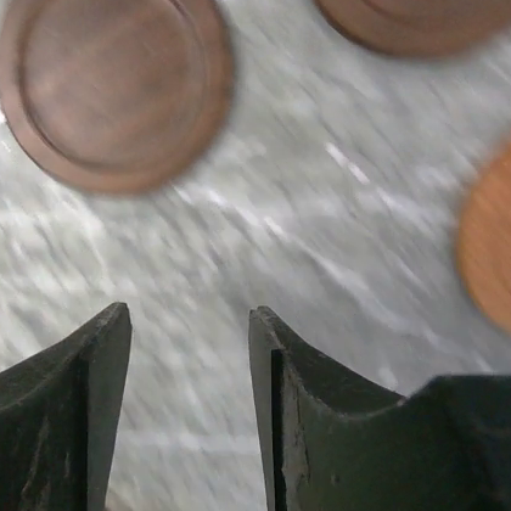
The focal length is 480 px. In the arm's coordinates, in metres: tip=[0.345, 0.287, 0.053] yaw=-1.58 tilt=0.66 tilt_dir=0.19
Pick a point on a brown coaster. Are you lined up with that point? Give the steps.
Brown coaster: at (116, 63)
Where the gripper would land, going straight down: (216, 270)
Gap right in the image ≈ -0.037 m
Gap up in the image ≈ 0.079 m
Image right, in the arm's axes = (cos(yaw), sin(yaw)) = (cos(-1.58), sin(-1.58)) = (-0.009, -1.000)
Image up, in the arm's axes = (-sin(yaw), cos(yaw)) = (1.000, -0.009)
Move = gap right · image right + gap up · image up = -0.037 · (-0.009, -1.000) + 0.079 · (1.000, -0.009) = (0.079, 0.036) m
Goal = tip + move = (0.345, 0.287) + (0.079, 0.036) = (0.424, 0.323) m
Distance to move = √(0.079² + 0.036²) = 0.087 m
Lined up (within 0.02 m)? 0.087 ≥ 0.02, so no
